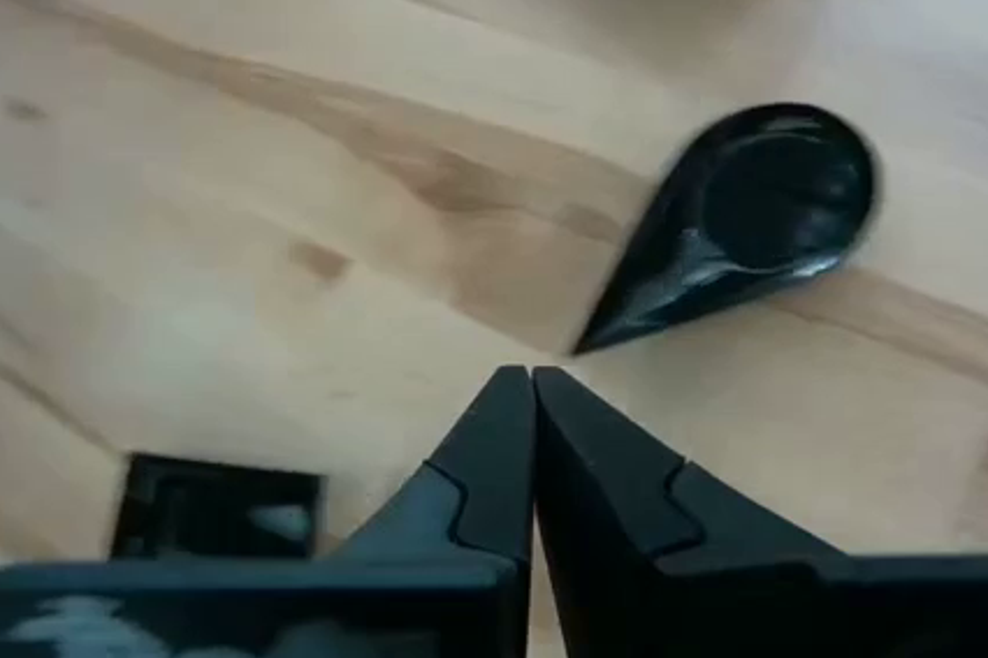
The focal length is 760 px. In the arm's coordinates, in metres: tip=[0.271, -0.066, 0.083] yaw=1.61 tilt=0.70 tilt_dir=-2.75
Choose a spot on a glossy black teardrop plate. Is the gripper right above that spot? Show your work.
Glossy black teardrop plate: at (759, 214)
Going straight down, the gripper lands at: (616, 450)
Offset right in the image ≈ 0.040 m
Offset up in the image ≈ 0.057 m
Image right, in the arm's axes = (cos(yaw), sin(yaw)) = (cos(1.61), sin(1.61)) = (-0.039, 0.999)
Image up, in the arm's axes = (-sin(yaw), cos(yaw)) = (-0.999, -0.039)
Move = offset right × image right + offset up × image up = 0.040 × (-0.039, 0.999) + 0.057 × (-0.999, -0.039) = (-0.059, 0.038) m
New position = tip + move = (0.271, -0.066) + (-0.059, 0.038) = (0.212, -0.028) m
Length of the move = √((-0.059)² + 0.038²) = 0.070 m
Lined up (within 0.02 m)? 0.070 ≥ 0.02, so no
